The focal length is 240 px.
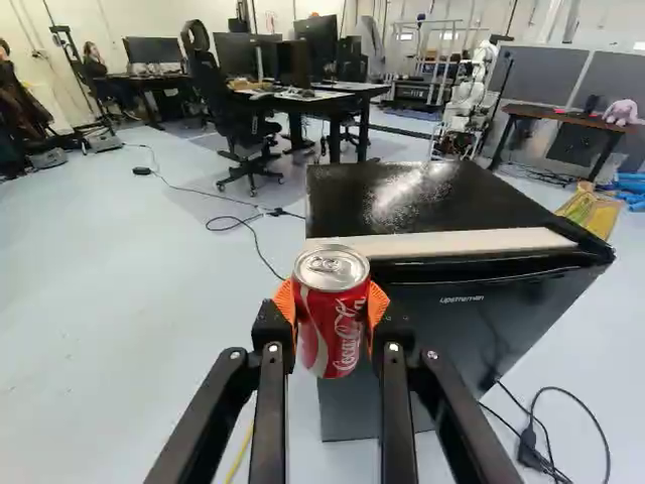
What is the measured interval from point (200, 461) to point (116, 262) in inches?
75.99

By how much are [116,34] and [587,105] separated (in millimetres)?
6481

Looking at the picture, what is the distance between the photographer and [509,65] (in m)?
2.434

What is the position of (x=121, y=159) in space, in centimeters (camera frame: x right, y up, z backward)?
(-263.4, 113.5, -297.4)

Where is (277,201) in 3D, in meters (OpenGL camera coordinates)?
(-0.485, 0.443, -2.164)

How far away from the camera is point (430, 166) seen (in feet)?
2.085

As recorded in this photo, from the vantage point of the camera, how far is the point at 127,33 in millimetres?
3744

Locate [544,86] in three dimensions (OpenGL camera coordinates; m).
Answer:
(2.275, 1.755, -2.498)

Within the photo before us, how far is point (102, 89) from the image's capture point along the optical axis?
3955 mm

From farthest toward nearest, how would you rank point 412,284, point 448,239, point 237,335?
point 237,335, point 448,239, point 412,284

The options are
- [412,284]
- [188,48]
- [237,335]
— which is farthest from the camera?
[188,48]

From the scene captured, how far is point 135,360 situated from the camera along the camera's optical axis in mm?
1023

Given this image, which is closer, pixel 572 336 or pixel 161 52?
pixel 572 336

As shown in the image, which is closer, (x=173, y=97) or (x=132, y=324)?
(x=132, y=324)

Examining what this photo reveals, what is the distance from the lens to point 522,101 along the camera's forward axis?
266.6 cm

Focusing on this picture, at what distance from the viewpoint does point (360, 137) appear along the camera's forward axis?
102.07 inches

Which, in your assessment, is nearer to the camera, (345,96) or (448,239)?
(448,239)

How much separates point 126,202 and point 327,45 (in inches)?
88.03

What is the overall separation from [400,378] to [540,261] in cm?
37.9

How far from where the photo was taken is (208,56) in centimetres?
163.5

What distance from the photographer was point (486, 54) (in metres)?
2.058

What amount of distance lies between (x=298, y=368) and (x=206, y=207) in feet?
5.443

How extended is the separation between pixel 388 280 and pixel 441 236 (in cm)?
12.6
